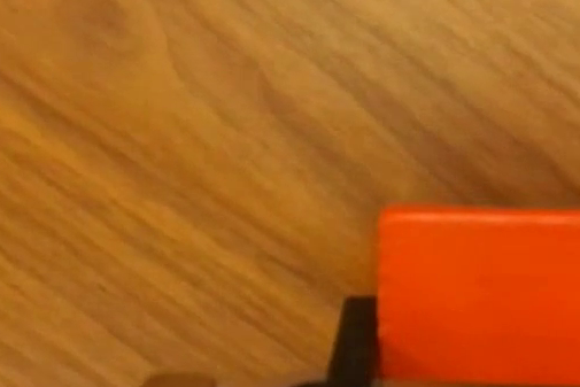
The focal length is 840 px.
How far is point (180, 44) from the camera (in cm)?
17.4
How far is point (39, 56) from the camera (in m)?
0.176
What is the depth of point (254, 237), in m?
0.178
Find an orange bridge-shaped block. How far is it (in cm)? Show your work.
Pixel: (558, 293)
Endpoints: (556, 386), (559, 210)
Apparent size = √((559 − 556)² + (386 − 210)²) = 176 px
Actual size ≈ 3.1 cm
Distance = focal length × actual size ÷ apparent size = 840 × 3.1 ÷ 176 = 14.8 cm
